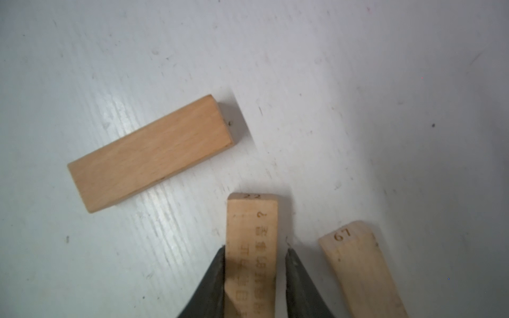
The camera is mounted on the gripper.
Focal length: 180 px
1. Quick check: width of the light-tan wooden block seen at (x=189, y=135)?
0.024 m
